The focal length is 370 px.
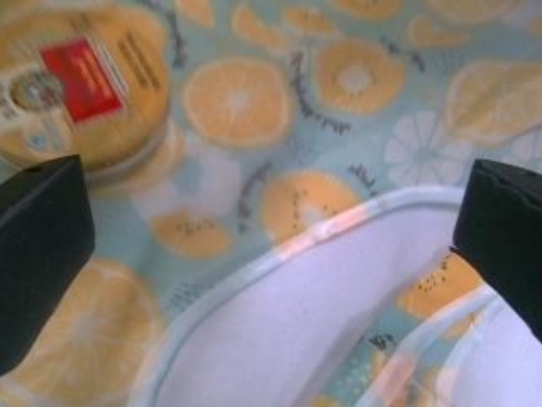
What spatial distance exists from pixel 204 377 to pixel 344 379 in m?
0.052

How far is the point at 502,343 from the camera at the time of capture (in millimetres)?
160

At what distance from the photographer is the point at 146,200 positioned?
0.143m

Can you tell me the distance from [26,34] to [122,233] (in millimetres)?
85

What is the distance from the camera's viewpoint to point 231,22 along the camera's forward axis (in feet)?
0.619

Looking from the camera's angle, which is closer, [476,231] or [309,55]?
[476,231]

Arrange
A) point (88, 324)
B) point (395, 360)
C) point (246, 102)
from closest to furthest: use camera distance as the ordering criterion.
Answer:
point (88, 324)
point (395, 360)
point (246, 102)

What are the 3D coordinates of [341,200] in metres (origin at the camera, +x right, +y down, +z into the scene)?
(0.031, -0.001, 0.165)

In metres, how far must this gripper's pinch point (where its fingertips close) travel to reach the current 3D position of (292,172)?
0.057

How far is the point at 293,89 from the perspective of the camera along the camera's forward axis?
17.9 centimetres

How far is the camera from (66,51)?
13.6 centimetres

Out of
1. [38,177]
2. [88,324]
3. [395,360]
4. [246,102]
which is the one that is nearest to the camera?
[38,177]

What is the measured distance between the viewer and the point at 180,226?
0.143 meters

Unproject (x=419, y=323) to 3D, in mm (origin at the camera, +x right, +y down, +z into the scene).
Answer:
(60, 48, 152)

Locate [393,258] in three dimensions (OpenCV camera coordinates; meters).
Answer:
(0.053, 0.024, 0.162)

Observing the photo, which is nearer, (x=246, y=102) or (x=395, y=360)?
(x=395, y=360)

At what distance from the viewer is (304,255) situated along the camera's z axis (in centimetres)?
15.2

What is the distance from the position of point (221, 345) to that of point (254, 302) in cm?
2.0

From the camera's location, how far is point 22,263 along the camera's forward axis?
62 millimetres

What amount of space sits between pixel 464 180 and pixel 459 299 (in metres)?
0.058

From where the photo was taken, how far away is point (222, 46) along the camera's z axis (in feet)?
0.595

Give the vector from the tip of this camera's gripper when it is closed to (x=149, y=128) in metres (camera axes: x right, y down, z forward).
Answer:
(-0.044, -0.024, 0.028)

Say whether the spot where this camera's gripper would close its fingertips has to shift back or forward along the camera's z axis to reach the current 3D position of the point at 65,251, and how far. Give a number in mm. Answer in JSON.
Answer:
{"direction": "back", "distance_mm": 33}

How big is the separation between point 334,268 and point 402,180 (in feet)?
0.189

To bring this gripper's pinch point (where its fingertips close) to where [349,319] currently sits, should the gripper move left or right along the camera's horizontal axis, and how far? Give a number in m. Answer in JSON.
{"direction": "right", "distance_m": 0.033}

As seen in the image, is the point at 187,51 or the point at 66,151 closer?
the point at 66,151

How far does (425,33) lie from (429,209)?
3.76 inches
